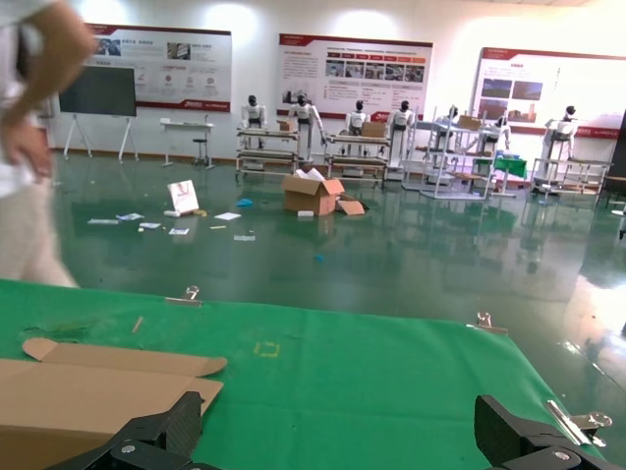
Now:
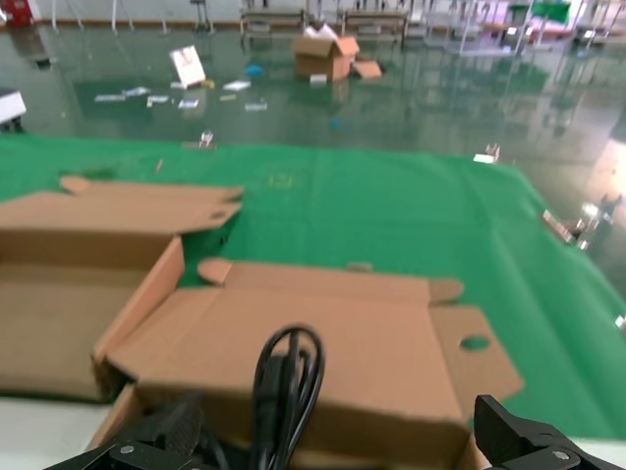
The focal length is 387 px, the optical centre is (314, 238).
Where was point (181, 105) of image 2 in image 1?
[171, 232]
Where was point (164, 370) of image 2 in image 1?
out of view
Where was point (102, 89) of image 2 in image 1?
[98, 213]
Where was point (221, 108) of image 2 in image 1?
[211, 237]
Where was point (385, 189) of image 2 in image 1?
[378, 364]
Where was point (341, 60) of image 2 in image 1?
[327, 198]
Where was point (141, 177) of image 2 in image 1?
[115, 339]
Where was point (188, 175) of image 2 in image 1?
[167, 338]
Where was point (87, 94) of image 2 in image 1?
[83, 216]
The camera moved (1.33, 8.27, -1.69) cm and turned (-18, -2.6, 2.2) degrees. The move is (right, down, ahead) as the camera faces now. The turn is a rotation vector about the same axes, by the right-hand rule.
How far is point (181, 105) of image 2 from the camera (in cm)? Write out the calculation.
Same point in image 1: (171, 232)
Lens distortion: small
Without the rotation = (171, 232) rotated by (18, 2.6, -2.2) degrees = (181, 112)
Disparity in y = 112 - 105 = 7 px, too small to triangulate
Estimated depth ≈ 353.8 cm
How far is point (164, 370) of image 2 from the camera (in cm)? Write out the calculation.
Same point in image 1: out of view, so can't triangulate
Estimated depth ≈ 29.7 cm
